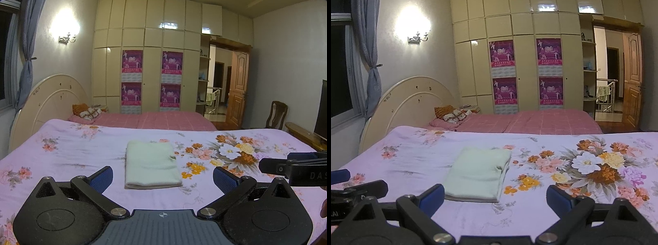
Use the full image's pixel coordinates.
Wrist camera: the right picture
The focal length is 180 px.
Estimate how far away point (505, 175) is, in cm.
59.3
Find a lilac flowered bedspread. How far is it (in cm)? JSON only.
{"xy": [597, 176], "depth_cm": 52.0}
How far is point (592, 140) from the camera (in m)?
0.762
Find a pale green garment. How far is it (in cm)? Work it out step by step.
Location: (478, 176)
Edge pixels: (448, 172), (504, 176)
Size in pixels = sqrt((504 - 448)^2 + (176 - 172)^2) = 56 px
Real size: about 19.0 cm
Depth = focal length * real size / size in pixels = 180 * 19.0 / 56 = 61.1 cm
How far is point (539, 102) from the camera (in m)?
2.810
